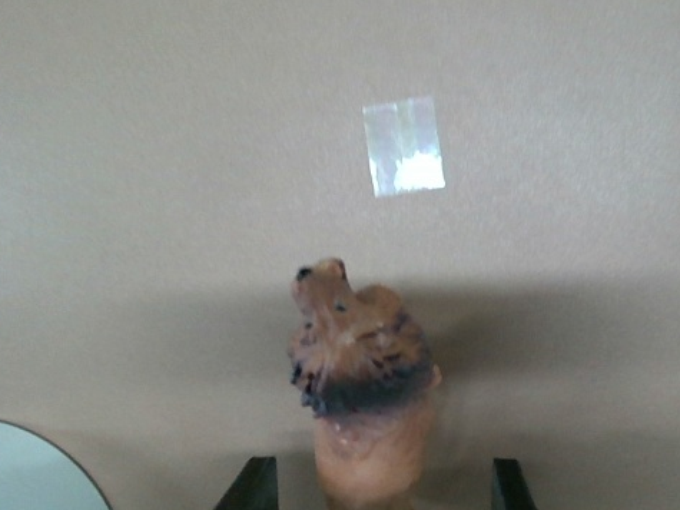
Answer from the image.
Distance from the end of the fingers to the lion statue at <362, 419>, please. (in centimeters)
Estimated at 4.9 centimetres.
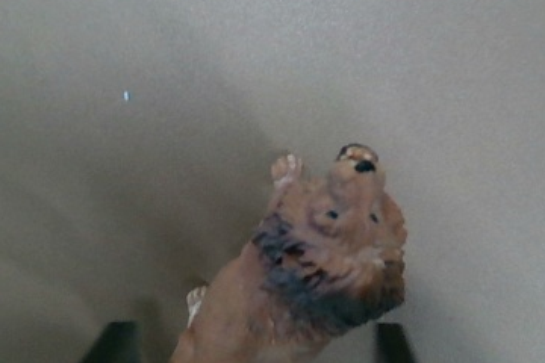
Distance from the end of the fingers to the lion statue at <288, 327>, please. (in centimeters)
Estimated at 4.1 centimetres.
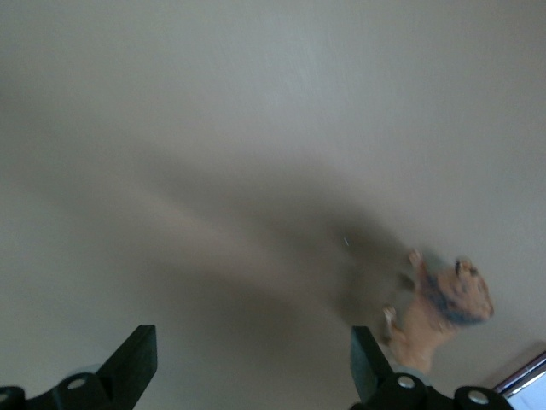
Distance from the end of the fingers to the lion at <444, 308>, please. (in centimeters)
Estimated at 12.1 centimetres.
